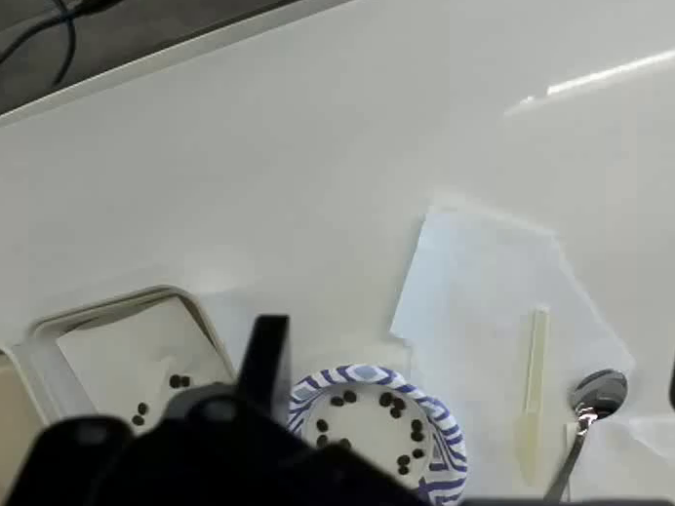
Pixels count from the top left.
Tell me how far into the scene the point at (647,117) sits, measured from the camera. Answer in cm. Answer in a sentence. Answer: The z-distance from the camera to the point at (647,117) is 45.7 cm.
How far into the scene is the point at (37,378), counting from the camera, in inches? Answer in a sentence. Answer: The z-distance from the camera to the point at (37,378) is 21.8 in.
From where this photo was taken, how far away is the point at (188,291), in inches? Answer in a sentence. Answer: From the viewpoint of this photo, the point at (188,291) is 21.9 in away.
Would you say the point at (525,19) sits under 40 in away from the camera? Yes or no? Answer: Yes.
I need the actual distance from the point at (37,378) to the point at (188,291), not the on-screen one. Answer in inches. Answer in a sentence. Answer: A straight line from the point at (37,378) to the point at (188,291) would be 5.3 in long.
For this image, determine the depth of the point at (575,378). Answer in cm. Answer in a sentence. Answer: From the viewpoint of this photo, the point at (575,378) is 51.5 cm away.
